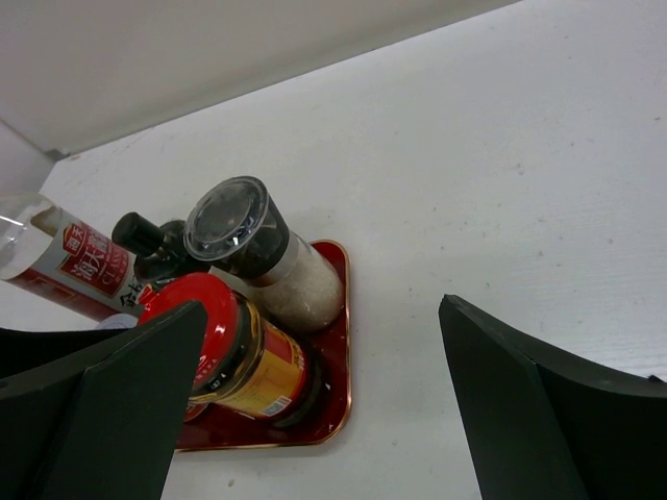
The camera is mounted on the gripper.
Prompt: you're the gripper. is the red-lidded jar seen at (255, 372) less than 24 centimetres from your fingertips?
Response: Yep.

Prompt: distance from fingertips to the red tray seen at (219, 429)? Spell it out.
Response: Twenty-three centimetres.

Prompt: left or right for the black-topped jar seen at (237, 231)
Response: Left.

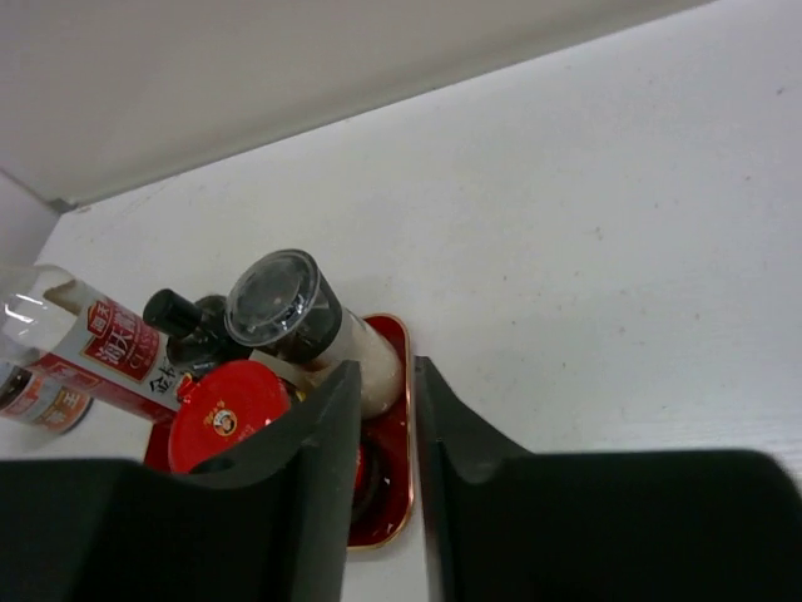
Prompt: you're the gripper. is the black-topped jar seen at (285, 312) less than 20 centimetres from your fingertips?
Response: Yep.

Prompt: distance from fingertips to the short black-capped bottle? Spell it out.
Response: Nineteen centimetres.

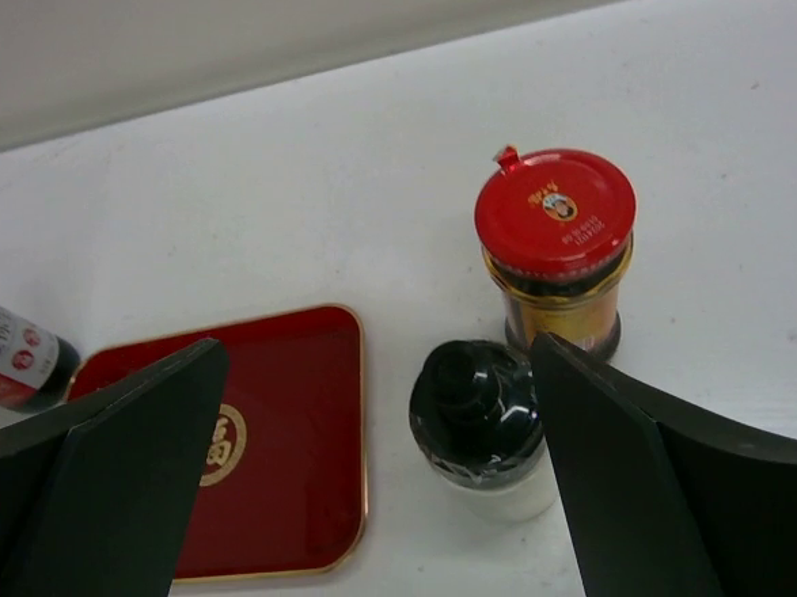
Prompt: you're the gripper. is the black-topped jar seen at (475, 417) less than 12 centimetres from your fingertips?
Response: Yep.

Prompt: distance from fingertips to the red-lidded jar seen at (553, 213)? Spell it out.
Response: Eleven centimetres.

